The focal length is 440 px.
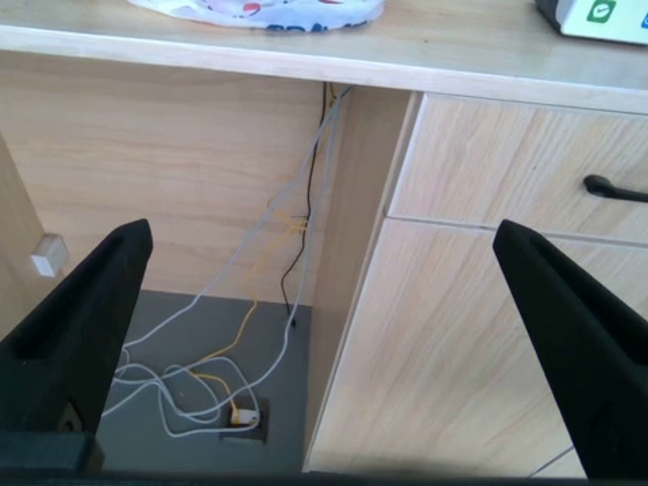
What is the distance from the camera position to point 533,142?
386 mm

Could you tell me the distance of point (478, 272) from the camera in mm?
499

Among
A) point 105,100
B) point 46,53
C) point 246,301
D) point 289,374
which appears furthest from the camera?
point 246,301

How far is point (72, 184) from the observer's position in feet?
3.517

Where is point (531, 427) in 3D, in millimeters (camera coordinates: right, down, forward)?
(342, 306, 767)

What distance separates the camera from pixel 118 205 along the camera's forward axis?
43.97 inches

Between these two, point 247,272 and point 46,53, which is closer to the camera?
point 46,53

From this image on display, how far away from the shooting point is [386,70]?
342 mm

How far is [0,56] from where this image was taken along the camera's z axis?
2.803ft

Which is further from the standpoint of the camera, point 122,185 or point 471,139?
point 122,185

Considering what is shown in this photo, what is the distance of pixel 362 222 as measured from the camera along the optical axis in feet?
1.772

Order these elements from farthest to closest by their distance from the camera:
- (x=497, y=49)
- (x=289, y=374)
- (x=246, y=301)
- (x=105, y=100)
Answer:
(x=246, y=301), (x=289, y=374), (x=105, y=100), (x=497, y=49)

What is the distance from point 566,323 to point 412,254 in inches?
15.01

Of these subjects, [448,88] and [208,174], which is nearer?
[448,88]

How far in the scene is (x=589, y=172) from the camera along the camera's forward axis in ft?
1.330

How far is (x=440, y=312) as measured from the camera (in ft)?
1.816

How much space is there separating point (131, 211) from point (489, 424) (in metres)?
0.929

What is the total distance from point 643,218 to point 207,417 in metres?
0.999

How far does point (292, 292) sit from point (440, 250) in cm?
87.9

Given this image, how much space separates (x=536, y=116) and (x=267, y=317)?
103.3 centimetres

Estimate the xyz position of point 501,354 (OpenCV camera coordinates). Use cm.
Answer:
(23.4, 14.8, 61.3)

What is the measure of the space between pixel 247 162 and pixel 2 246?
615mm

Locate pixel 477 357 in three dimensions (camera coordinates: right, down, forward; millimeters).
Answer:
(205, 154, 621)
